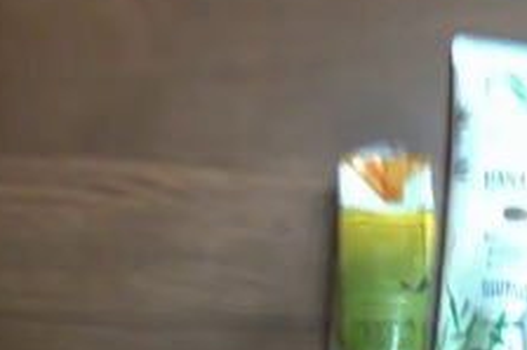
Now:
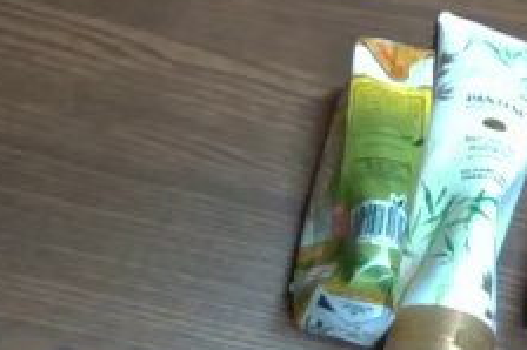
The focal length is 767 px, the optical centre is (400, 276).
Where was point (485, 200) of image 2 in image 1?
[507, 326]
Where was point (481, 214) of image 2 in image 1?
[502, 345]
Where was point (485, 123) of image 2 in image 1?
[506, 214]
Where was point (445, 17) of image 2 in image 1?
[459, 46]
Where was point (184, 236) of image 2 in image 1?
out of view
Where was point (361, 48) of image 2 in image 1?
[347, 169]
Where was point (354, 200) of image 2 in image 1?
out of view
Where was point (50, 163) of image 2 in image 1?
[78, 331]
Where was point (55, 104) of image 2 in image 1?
[67, 267]
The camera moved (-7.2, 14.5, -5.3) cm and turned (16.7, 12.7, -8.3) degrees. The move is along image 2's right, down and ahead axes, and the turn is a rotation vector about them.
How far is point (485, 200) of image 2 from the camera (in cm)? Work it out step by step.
In image 1: (507, 326)
Lens distortion: small
Without the rotation = (507, 326) rotated by (-16.7, -12.7, 8.3) degrees = (311, 564)
Disparity in y = 564 - 200 = 364 px
Pixels from centre = 564 - 276 = 288 px
Depth = (focal length * move down - pixels from centre * move ahead) / disparity = (767 * 14.5 - 288 * (-5.3)) / 364 = (11121.5 - (-1526.4)) / 364 = 12647.9 / 364 = 34.7 cm
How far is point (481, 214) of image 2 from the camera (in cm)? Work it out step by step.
In image 1: (502, 345)
Lens distortion: small
Without the rotation = (502, 345) rotated by (-16.7, -12.7, 8.3) degrees = (303, 586)
Disparity in y = 586 - 214 = 372 px
Pixels from centre = 586 - 276 = 310 px
Depth = (focal length * move down - pixels from centre * move ahead) / disparity = (767 * 14.5 - 310 * (-5.3)) / 372 = (11121.5 - (-1643)) / 372 = 12764.5 / 372 = 34.3 cm
